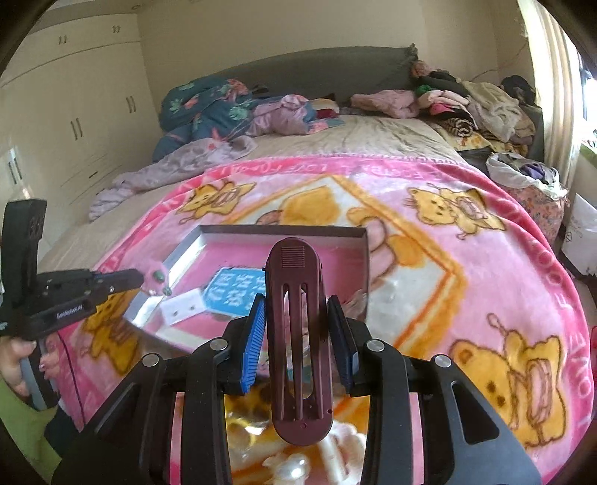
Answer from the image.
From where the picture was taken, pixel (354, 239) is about 33.5 centimeters away.
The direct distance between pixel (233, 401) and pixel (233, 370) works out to 17.4 centimeters.
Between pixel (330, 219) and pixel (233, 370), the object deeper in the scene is pixel (330, 219).
